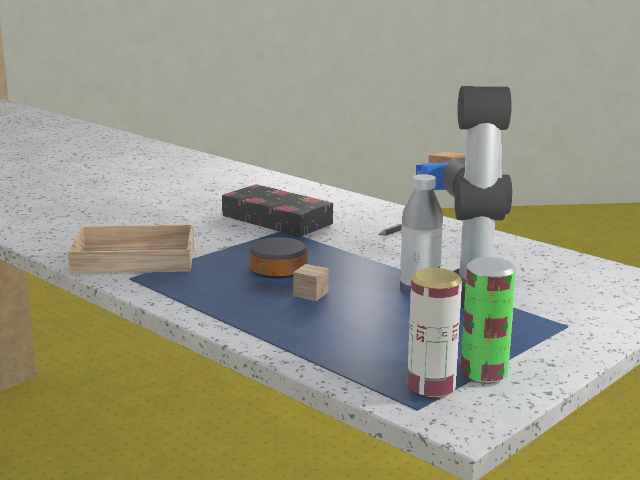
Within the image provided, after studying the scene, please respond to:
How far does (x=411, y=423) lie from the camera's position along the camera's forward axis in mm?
992

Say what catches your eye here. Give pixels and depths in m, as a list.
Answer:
- can [487, 319]: 1.040 m
- tray [129, 242]: 1.487 m

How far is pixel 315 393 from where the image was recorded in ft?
3.49

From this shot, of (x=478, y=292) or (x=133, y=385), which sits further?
(x=133, y=385)

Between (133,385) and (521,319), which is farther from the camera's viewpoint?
(133,385)

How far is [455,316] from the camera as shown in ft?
3.31

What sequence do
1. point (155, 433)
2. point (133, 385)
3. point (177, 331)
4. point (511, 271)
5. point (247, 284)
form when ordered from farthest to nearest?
point (133, 385), point (155, 433), point (247, 284), point (177, 331), point (511, 271)

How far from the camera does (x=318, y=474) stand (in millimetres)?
2397

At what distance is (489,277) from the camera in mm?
1024

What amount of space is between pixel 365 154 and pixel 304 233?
9.381 feet

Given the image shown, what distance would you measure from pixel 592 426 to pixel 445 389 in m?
1.74

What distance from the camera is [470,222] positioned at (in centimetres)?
124.4

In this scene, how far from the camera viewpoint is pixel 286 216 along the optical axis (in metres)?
1.54

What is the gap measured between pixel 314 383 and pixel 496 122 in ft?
1.33

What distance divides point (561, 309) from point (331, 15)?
10.076 ft

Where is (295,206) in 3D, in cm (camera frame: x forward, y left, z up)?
(156.1, 4.0, 5.4)

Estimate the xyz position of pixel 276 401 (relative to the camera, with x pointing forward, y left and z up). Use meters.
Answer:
(2.746, 0.124, -0.461)

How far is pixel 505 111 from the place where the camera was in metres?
1.20
